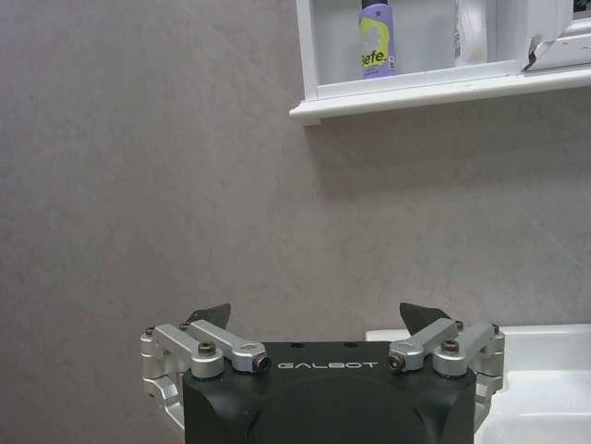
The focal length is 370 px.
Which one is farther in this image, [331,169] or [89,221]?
[89,221]

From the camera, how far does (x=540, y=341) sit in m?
0.584

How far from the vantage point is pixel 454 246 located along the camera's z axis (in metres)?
0.600

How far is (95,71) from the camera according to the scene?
25.23 inches

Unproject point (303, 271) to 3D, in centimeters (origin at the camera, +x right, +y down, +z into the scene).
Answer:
(0.9, 7.9, 64.9)

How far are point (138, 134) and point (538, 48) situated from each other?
618 mm

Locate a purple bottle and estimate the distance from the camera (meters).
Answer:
(378, 37), 0.476 meters

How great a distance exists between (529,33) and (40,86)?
79.0 cm

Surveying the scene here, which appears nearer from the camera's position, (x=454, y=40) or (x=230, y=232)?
(x=454, y=40)

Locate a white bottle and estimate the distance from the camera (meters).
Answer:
(471, 28), 0.464 meters

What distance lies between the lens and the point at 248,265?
66.3 cm

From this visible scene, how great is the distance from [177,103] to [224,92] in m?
0.087

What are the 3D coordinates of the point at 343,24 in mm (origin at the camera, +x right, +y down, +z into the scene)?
(70, -315, 561)

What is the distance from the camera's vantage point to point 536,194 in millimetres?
566

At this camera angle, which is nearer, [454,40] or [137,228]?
[454,40]

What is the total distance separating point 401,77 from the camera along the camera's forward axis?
1.536 feet

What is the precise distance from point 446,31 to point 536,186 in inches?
10.80

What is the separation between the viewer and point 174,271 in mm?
690

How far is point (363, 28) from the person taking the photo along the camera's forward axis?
1.583 ft
